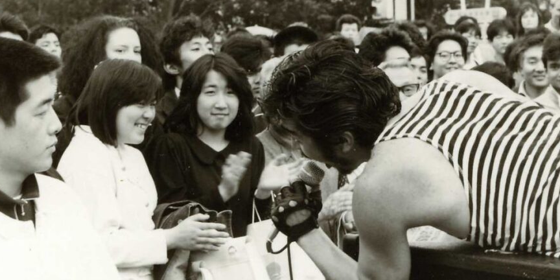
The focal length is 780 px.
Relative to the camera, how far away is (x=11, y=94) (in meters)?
2.19

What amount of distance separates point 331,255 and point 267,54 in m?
3.27

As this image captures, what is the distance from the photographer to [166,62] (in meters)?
4.89

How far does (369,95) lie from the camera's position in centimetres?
234

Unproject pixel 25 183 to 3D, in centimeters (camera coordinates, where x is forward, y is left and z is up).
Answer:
(223, 73, -13)

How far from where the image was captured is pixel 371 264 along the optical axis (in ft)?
7.76

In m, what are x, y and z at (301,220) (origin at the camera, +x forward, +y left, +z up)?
(2.55, -0.07, -0.27)

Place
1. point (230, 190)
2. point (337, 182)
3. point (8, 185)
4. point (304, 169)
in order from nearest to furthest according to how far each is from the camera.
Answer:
point (8, 185) < point (304, 169) < point (230, 190) < point (337, 182)

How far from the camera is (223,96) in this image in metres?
3.75

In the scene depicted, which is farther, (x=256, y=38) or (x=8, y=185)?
(x=256, y=38)

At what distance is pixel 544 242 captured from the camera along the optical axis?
2.29 m

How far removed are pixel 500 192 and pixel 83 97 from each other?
6.03 feet

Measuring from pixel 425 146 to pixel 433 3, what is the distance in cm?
2880

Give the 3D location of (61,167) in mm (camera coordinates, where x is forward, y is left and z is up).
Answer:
(3032, 855, -108)

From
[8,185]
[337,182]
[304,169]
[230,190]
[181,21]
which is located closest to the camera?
[8,185]

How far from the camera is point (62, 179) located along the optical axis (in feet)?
9.15

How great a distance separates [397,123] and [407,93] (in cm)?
289

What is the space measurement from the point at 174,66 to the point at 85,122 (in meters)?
1.63

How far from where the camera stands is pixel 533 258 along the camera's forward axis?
2234 mm

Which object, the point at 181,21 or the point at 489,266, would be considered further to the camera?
the point at 181,21

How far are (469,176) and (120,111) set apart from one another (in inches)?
62.4

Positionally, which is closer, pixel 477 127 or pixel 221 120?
pixel 477 127

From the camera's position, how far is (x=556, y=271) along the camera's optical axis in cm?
213
